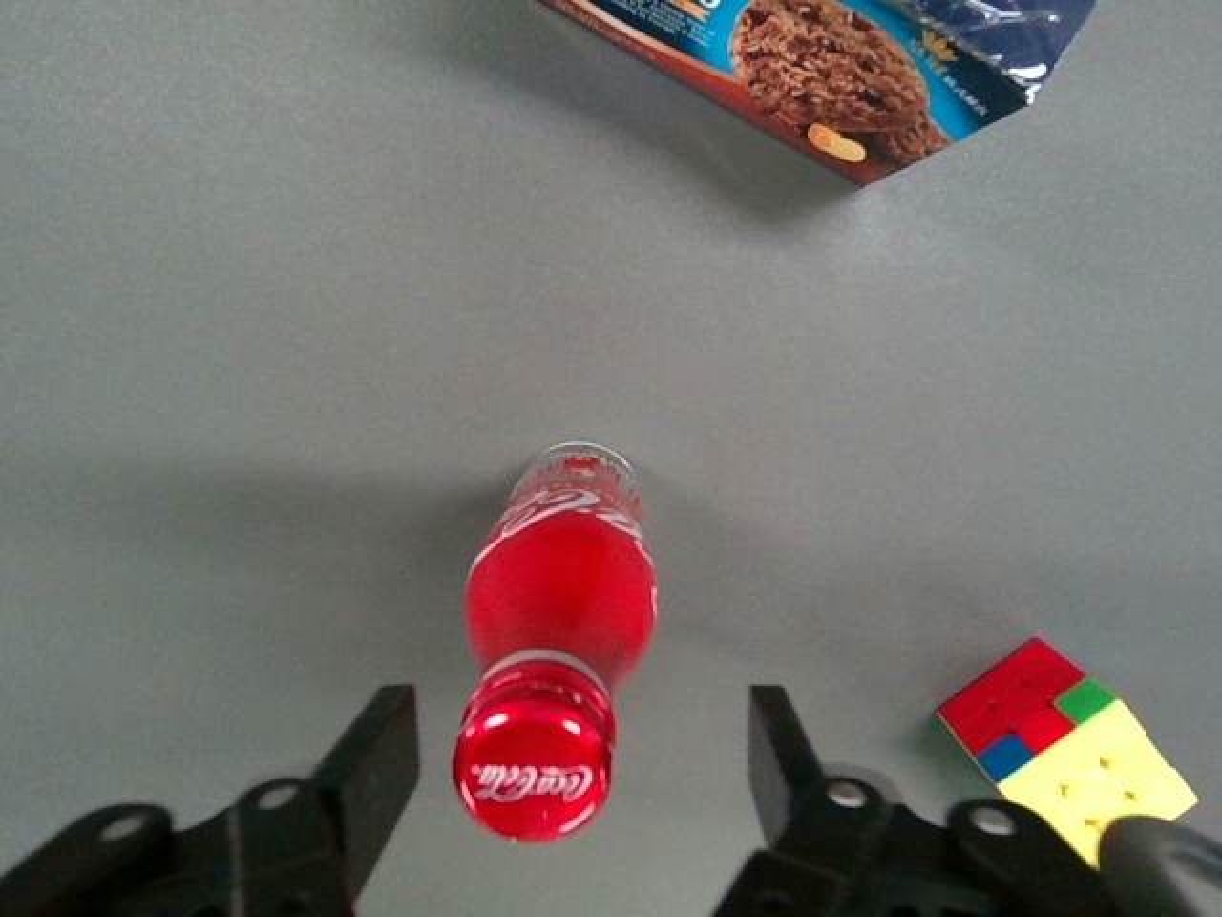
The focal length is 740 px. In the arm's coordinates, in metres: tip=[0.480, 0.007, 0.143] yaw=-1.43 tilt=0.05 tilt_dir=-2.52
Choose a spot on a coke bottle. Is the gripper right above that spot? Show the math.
Coke bottle: pixel (560, 593)
Where the gripper would land: (573, 712)
Error right in the image ≈ -0.003 m
Error up in the image ≈ 0.023 m
Image right, in the arm's axes = (cos(yaw), sin(yaw)) = (cos(-1.43), sin(-1.43)) = (0.140, -0.990)
Image up, in the arm's axes = (-sin(yaw), cos(yaw)) = (0.990, 0.140)
Move = error right · image right + error up · image up = -0.003 · (0.140, -0.990) + 0.023 · (0.990, 0.140) = (0.022, 0.006) m
Goal = tip + move = (0.480, 0.007) + (0.022, 0.006) = (0.502, 0.013) m
Length of the move = √(0.022² + 0.006²) = 0.023 m
Lined up (within 0.02 m)? 0.023 ≥ 0.02, so no
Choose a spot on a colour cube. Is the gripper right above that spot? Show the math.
Colour cube: pixel (1049, 747)
Where the gripper would land: (573, 712)
Error right in the image ≈ 0.168 m
Error up in the image ≈ -0.076 m
Image right, in the arm's axes = (cos(yaw), sin(yaw)) = (cos(-1.43), sin(-1.43)) = (0.140, -0.990)
Image up, in the arm's axes = (-sin(yaw), cos(yaw)) = (0.990, 0.140)
Move = error right · image right + error up · image up = 0.168 · (0.140, -0.990) + (-0.076) · (0.990, 0.140) = (-0.052, -0.177) m
Goal = tip + move = (0.480, 0.007) + (-0.052, -0.177) = (0.428, -0.170) m
Length of the move = √((-0.052)² + (-0.177)²) = 0.184 m
Lined up (within 0.02 m)? 0.184 ≥ 0.02, so no
